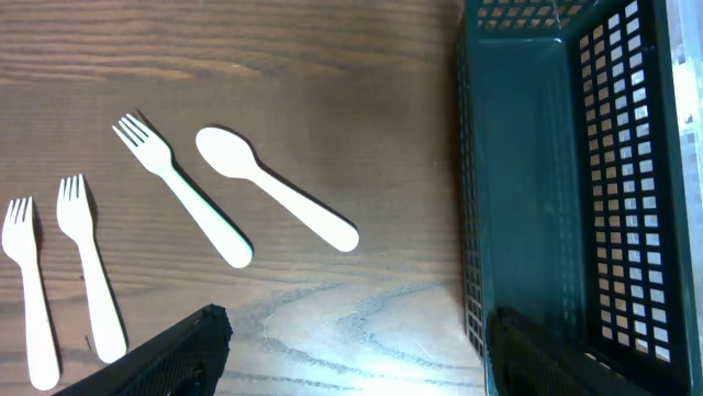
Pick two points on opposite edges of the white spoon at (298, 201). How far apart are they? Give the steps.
Actual size ≈ 16.4 cm
Endpoints: (198, 134), (357, 240)
Size in the image = √((357 - 198)² + (240 - 134)²) = 191 px
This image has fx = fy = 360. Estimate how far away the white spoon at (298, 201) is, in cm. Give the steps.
Distance from the camera = focal length · actual size / size in the image = 360 · 16.4 / 191 = 30.9 cm
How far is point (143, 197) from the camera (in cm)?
30.5
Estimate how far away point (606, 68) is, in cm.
26.7
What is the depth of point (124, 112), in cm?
31.0
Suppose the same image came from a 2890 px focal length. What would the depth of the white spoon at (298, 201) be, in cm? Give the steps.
Distance from the camera = focal length · actual size / size in the image = 2890 · 16.4 / 191 = 248.1 cm
